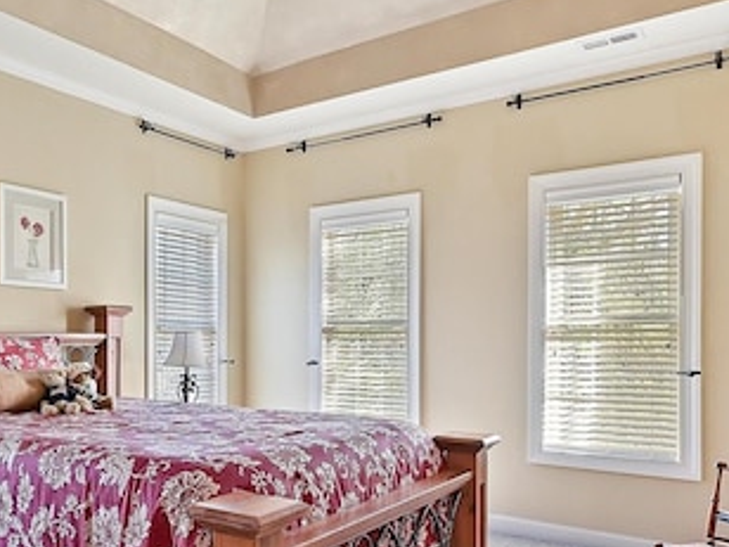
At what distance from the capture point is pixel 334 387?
534 centimetres

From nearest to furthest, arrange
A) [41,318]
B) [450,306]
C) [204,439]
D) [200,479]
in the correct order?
[200,479] < [204,439] < [41,318] < [450,306]

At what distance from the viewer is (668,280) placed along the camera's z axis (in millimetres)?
4382

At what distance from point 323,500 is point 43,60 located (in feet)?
10.4

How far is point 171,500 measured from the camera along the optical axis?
5.92ft

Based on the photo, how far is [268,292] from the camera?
18.6ft

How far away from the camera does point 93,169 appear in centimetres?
448

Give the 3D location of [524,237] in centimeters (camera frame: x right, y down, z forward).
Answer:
(93, -19, 476)

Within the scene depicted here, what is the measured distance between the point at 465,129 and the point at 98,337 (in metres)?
2.71

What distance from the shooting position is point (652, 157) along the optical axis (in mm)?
4480

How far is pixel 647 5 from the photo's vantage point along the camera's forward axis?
4170 millimetres

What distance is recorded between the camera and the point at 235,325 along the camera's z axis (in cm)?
566

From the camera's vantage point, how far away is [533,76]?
189 inches

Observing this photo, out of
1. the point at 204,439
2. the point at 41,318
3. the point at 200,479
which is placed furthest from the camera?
the point at 41,318

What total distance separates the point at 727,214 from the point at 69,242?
3.68 meters

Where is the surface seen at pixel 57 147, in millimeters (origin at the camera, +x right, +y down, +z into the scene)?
(-1877, -769, 4248)

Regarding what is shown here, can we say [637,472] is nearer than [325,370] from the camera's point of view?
Yes

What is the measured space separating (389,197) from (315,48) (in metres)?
1.12

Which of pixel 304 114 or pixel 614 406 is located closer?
pixel 614 406

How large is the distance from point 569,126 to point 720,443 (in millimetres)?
1974

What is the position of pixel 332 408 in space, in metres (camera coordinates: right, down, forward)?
(-0.26, 1.01, 5.35)

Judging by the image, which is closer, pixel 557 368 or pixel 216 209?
pixel 557 368

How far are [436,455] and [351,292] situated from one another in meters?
2.45
